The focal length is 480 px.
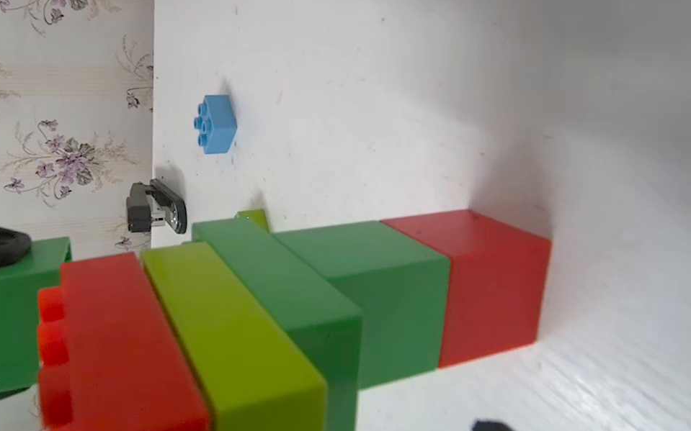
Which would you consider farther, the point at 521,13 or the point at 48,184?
the point at 48,184

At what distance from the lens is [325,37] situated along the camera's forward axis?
0.247 meters

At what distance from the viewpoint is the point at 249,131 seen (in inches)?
13.19

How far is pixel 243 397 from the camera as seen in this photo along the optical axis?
0.251 ft

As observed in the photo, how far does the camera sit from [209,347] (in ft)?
0.285

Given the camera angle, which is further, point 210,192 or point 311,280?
point 210,192

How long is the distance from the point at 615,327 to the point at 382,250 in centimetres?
6.4

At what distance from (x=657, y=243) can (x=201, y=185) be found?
14.52 inches

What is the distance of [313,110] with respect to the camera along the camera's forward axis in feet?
0.868

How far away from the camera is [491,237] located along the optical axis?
0.161m

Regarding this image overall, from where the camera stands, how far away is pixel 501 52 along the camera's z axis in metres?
0.169

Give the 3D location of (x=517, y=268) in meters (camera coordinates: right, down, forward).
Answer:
(0.046, 0.013, 0.155)

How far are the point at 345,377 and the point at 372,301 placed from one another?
1.02 inches

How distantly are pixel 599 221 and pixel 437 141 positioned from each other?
0.061 m

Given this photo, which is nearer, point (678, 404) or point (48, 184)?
point (678, 404)

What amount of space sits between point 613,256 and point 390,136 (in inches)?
3.65

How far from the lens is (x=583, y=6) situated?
14.7 centimetres

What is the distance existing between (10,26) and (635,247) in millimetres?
657

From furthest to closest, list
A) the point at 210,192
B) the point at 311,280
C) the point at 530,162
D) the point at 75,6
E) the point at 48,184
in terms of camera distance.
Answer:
the point at 48,184 → the point at 75,6 → the point at 210,192 → the point at 530,162 → the point at 311,280

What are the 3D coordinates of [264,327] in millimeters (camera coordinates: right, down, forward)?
(-16, 20, 95)

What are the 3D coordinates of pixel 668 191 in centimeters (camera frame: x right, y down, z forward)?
(7.4, -0.6, 13.8)

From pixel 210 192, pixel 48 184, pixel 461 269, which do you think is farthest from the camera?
pixel 48 184

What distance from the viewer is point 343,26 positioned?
23.4 cm
